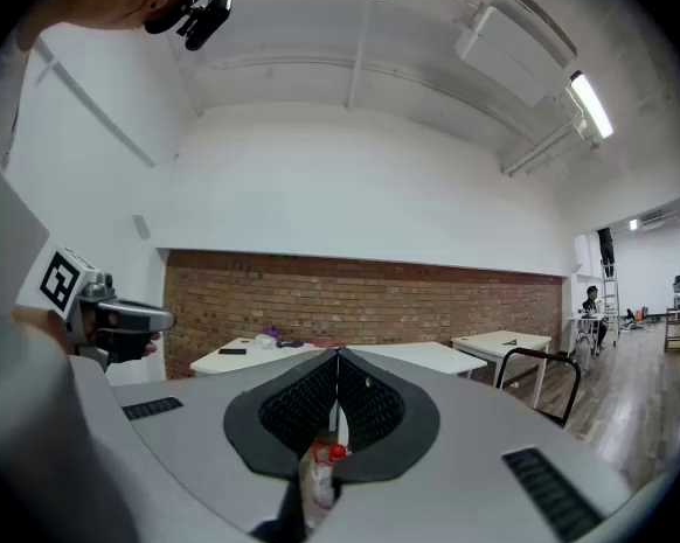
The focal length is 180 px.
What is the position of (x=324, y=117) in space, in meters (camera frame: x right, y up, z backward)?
(-0.149, 1.529, -1.392)

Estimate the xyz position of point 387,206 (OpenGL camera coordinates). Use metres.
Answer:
(0.388, 0.531, -1.355)

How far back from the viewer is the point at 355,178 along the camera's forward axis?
4.431ft

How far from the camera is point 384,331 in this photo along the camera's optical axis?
1378 millimetres

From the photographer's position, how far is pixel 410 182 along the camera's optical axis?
1.41 metres

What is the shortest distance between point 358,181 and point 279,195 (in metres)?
0.65

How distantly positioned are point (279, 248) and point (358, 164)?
38.52 inches

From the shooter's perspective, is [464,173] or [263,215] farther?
[464,173]

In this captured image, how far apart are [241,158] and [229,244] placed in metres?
0.79

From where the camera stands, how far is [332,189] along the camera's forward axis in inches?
51.74

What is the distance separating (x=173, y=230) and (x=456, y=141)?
3097mm

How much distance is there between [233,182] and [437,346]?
7.013 ft

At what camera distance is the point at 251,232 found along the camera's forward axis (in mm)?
1202

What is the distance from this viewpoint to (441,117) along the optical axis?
4.715 ft

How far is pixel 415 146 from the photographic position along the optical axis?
1.48m

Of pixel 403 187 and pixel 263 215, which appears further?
pixel 403 187

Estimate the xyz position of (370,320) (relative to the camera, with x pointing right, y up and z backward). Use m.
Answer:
(0.248, -0.394, -1.377)

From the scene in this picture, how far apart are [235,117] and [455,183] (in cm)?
234.8

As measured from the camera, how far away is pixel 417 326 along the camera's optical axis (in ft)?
4.63

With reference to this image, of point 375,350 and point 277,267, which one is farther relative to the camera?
point 277,267

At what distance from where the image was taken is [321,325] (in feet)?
4.36
